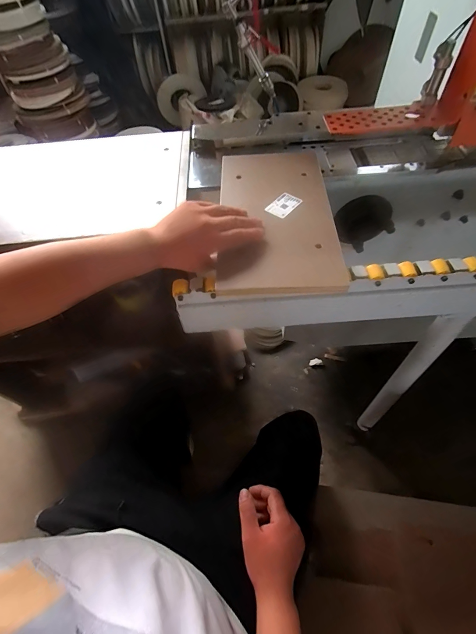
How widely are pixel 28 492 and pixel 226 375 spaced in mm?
868

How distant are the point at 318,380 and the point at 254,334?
332 mm

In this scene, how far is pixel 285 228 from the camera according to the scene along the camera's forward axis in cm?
49.5

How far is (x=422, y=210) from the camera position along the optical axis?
68.4 cm

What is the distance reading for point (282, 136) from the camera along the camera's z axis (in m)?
0.67

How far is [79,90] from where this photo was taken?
2045mm

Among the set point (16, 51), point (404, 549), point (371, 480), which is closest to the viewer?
point (404, 549)

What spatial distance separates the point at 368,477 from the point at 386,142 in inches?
41.77

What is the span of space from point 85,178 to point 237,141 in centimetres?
42.2

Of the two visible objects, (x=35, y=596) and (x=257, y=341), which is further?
(x=257, y=341)

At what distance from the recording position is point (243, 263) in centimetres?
47.5

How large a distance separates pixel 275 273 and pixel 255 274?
0.094 feet

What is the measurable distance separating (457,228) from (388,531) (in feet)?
2.29

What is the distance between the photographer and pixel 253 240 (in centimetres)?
46.9

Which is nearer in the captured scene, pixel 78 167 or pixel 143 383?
pixel 78 167

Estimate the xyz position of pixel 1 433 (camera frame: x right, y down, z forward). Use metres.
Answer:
(-0.934, 0.457, 1.234)

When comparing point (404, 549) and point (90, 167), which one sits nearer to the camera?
point (404, 549)

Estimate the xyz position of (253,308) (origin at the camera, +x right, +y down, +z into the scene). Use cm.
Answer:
(2.5, -1.4, 49.2)

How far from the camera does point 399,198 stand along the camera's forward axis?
65.3cm

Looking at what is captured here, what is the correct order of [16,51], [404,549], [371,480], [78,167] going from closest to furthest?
1. [404,549]
2. [78,167]
3. [371,480]
4. [16,51]

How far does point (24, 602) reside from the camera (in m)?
0.24

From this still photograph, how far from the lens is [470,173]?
0.61m

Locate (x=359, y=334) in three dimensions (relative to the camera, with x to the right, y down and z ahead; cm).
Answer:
(47.7, 6.7, 119.7)
